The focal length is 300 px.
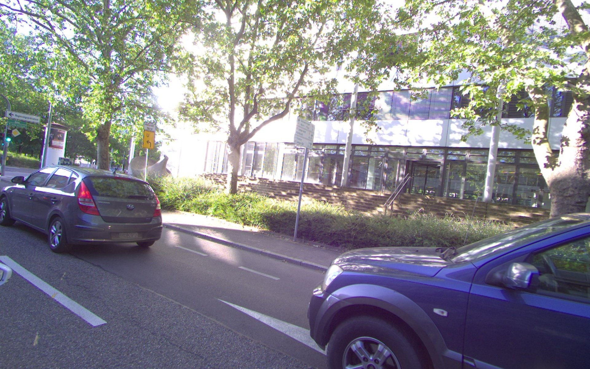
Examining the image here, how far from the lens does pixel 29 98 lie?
122ft

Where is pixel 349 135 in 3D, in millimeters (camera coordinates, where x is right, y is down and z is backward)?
(3229, -3349, -18379)

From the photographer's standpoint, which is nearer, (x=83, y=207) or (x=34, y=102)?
(x=83, y=207)

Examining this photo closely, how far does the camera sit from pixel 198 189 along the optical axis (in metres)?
13.2

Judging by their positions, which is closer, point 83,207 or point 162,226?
point 83,207

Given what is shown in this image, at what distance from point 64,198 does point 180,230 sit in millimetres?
4247

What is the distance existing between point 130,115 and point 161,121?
2713 mm

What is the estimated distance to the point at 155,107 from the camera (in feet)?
60.9

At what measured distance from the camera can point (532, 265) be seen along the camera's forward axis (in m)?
1.84

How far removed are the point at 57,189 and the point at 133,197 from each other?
1.35 metres

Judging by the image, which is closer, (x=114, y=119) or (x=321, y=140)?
(x=114, y=119)

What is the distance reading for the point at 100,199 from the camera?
5.09 metres

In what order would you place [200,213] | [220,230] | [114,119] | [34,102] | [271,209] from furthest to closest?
1. [34,102]
2. [114,119]
3. [200,213]
4. [271,209]
5. [220,230]

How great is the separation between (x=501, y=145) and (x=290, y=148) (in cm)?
1509

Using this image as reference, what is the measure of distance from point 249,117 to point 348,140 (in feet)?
27.1

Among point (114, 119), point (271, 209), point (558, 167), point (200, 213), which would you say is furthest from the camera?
point (114, 119)

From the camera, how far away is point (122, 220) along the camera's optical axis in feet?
17.5

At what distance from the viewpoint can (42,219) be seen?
5.43 meters

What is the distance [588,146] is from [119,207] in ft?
31.4

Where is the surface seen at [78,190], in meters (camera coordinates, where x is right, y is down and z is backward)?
(-3.74, -0.04, -5.22)

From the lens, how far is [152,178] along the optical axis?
15.5m

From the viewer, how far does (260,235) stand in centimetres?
966

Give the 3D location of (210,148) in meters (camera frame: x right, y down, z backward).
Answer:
(-8.83, -4.32, -31.20)
